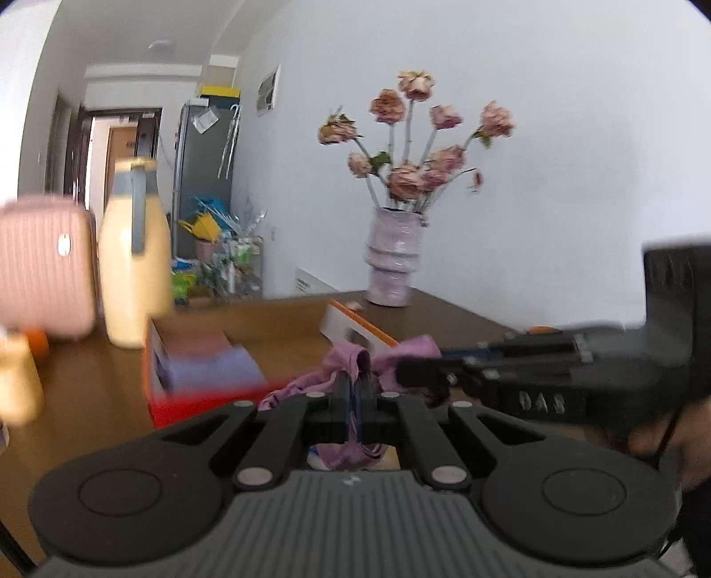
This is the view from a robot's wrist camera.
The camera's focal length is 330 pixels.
Between the spot at pixel (x=275, y=191) and the spot at pixel (x=160, y=269), what's closest to the camera?
Answer:
The spot at pixel (x=160, y=269).
Between the spot at pixel (x=289, y=180) and the spot at pixel (x=617, y=233), what's closest to the camera?
Answer:
The spot at pixel (x=617, y=233).
Between the spot at pixel (x=305, y=32) and the spot at pixel (x=574, y=312), what's closest to the camera?
Answer:
The spot at pixel (x=574, y=312).
